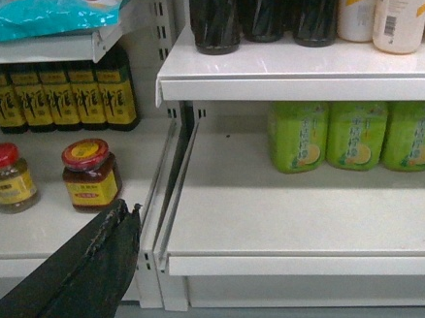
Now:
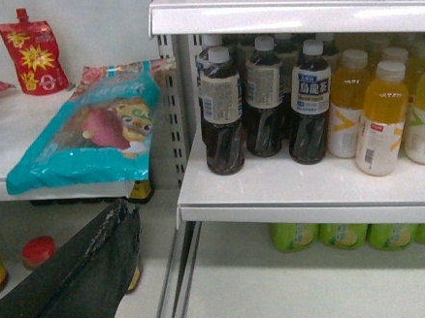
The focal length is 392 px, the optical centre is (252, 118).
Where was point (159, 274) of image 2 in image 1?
[142, 194]
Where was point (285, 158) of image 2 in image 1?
[288, 43]
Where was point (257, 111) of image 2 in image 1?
out of view
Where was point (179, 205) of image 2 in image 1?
[160, 78]
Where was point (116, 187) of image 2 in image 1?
[80, 45]
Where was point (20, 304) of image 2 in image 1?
on the gripper
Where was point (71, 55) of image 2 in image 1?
out of view
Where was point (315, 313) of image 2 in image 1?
[323, 231]
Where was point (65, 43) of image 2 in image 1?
out of view
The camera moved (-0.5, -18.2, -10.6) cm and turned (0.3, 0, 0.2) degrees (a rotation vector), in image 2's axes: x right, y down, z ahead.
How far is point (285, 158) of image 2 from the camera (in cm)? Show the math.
In image 1: (288, 43)
Lens distortion: small
Without the rotation = (288, 43) rotated by (-0.3, 0, -0.2) degrees = (288, 45)
Parallax in y = 45 - 158 = -113 px
Pixels from centre = 45 - 118 = -73 px
Depth = (focal length × move down - pixels from centre × move ahead) / parallax = (392 × (-18.2) - (-73) × (-10.6)) / (-113) = (-7134.4 - 773.8) / (-113) = -7908.2 / (-113) = 70.0 cm
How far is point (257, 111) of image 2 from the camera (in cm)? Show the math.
In image 1: out of view, so can't triangulate
Depth ≈ 65.7 cm
